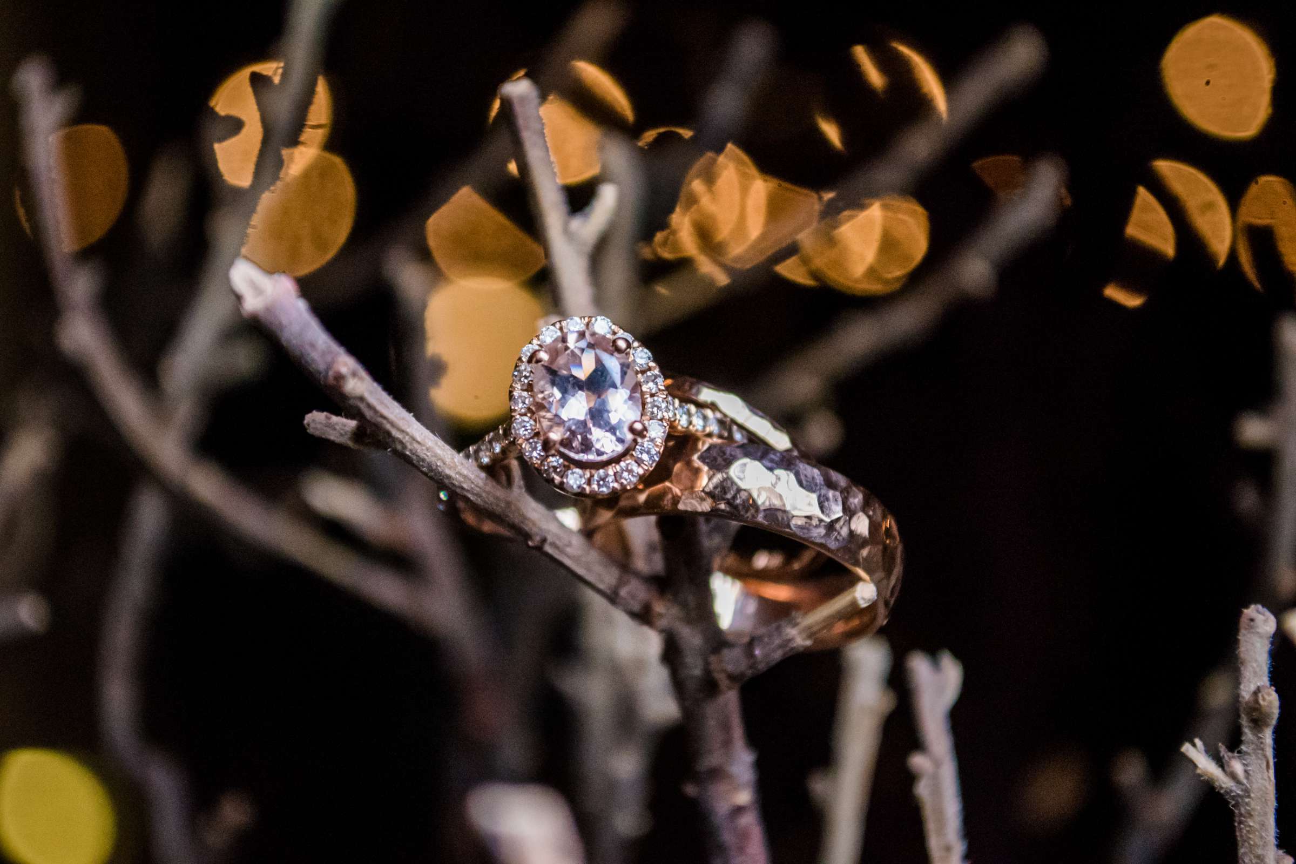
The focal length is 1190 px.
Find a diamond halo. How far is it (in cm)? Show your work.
Location: (588, 407)
Endpoints: (564, 319), (613, 494)
Size in the image = √((613 − 564)² + (494 − 319)²) = 182 px
Real size ≈ 1.0 cm
Distance from the camera = focal length × real size ÷ size in the image = 1190 × 1.0 ÷ 182 = 6.5 cm
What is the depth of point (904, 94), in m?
0.118
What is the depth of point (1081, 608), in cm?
12.0
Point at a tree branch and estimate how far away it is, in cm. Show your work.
Location: (147, 410)
Endpoints: (14, 79), (423, 631)
Size in the image = √((423 − 14)² + (631 − 79)²) = 687 px
Real size ≈ 5.3 cm
Distance from the camera = focal length × real size ÷ size in the image = 1190 × 5.3 ÷ 687 = 9.2 cm
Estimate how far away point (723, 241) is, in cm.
12.4
